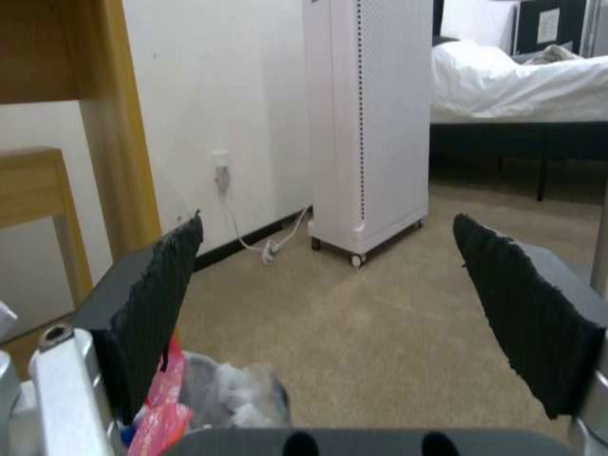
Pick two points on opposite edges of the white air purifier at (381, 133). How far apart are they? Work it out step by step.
Physical size ≈ 57.6 cm
Opposite edges: (305, 134), (429, 133)
Size in the image = √((429 − 305)² + (134 − 133)²) = 124 px
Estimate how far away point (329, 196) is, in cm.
128.6
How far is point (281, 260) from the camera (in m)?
1.393
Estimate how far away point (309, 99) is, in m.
1.254
